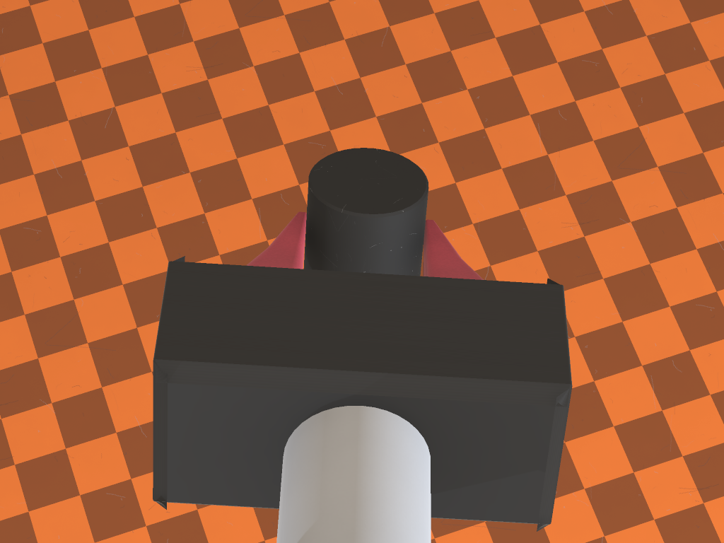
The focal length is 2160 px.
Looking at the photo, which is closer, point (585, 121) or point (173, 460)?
point (173, 460)

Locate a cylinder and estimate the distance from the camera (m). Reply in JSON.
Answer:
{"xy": [365, 213], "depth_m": 0.731}

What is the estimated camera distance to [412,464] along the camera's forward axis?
2.094 ft

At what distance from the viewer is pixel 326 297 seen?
67.8cm

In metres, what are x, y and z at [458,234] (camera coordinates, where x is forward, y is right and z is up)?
(1.844, 0.082, 0.032)

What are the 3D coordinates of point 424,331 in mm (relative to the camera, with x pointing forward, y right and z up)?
(667, 19, -19)

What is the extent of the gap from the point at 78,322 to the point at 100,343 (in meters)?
0.03

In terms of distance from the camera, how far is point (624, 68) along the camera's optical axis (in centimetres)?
192.0

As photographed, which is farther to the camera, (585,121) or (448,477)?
(585,121)

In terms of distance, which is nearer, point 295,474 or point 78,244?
point 295,474

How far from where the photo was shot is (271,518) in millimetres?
1727

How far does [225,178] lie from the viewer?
1870 millimetres

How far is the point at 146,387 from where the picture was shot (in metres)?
1.78

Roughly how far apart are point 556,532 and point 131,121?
1.718 ft

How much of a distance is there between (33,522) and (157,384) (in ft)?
3.62

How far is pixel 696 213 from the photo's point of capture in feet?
6.08

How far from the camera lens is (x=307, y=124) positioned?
1894 millimetres

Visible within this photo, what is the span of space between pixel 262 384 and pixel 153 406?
0.119ft
